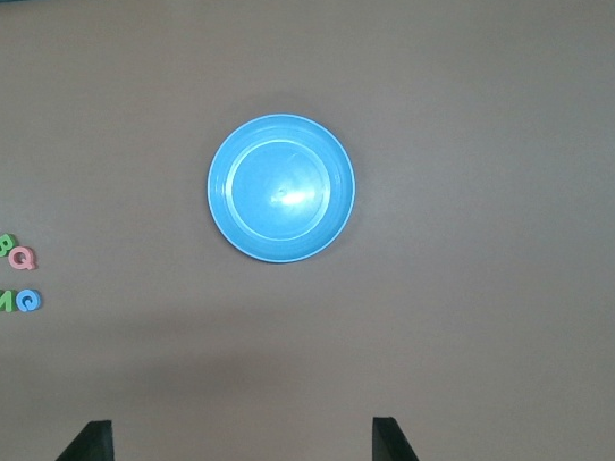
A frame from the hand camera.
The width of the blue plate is 19.7 centimetres.
